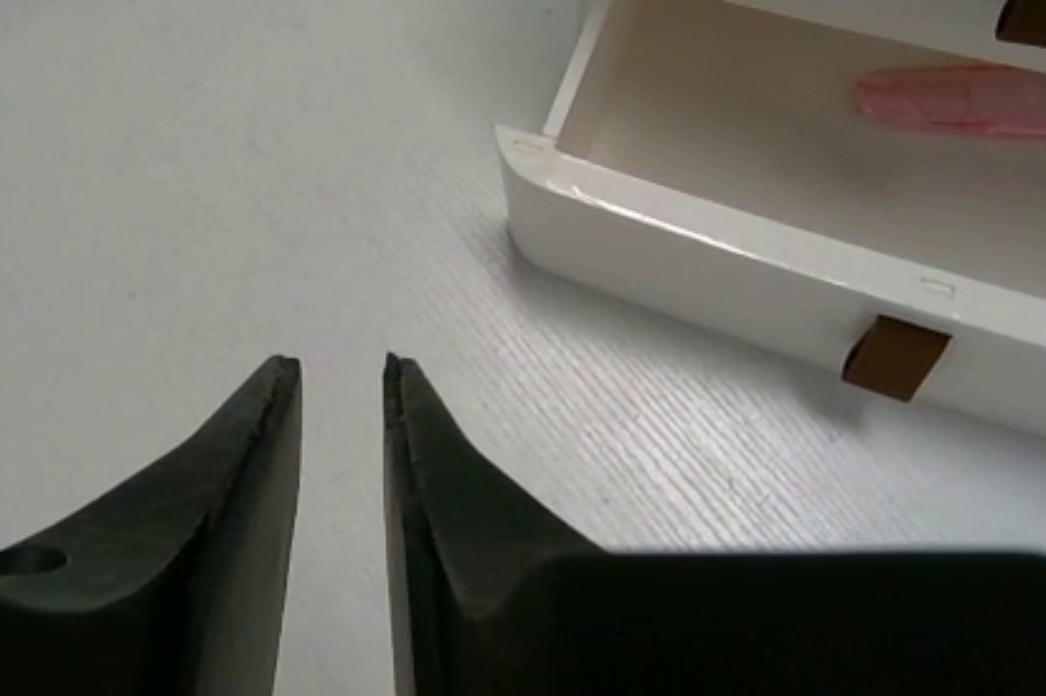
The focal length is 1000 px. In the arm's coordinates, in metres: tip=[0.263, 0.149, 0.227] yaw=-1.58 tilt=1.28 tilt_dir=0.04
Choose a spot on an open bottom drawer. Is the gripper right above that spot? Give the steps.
Open bottom drawer: pixel (714, 247)
Where the gripper would land: (461, 553)
Error right in the image ≈ 0.082 m
Error up in the image ≈ 0.078 m
Image right, in the arm's axes = (cos(yaw), sin(yaw)) = (cos(-1.58), sin(-1.58)) = (-0.009, -1.000)
Image up, in the arm's axes = (-sin(yaw), cos(yaw)) = (1.000, -0.009)
Move = error right × image right + error up × image up = 0.082 × (-0.009, -1.000) + 0.078 × (1.000, -0.009) = (0.077, -0.083) m
New position = tip + move = (0.263, 0.149) + (0.077, -0.083) = (0.340, 0.066) m
Distance to move = √(0.077² + (-0.083)²) = 0.113 m
Lined up (within 0.02 m)? 0.113 ≥ 0.02, so no
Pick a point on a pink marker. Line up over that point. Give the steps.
Pink marker: pixel (981, 100)
Where the gripper would land: (461, 553)
Error right in the image ≈ 0.189 m
Error up in the image ≈ 0.149 m
Image right, in the arm's axes = (cos(yaw), sin(yaw)) = (cos(-1.58), sin(-1.58)) = (-0.009, -1.000)
Image up, in the arm's axes = (-sin(yaw), cos(yaw)) = (1.000, -0.009)
Move = error right × image right + error up × image up = 0.189 × (-0.009, -1.000) + 0.149 × (1.000, -0.009) = (0.147, -0.190) m
New position = tip + move = (0.263, 0.149) + (0.147, -0.190) = (0.410, -0.041) m
Distance to move = √(0.147² + (-0.190)²) = 0.240 m
Lined up before the move (within 0.02 m)? 0.240 ≥ 0.02, so no
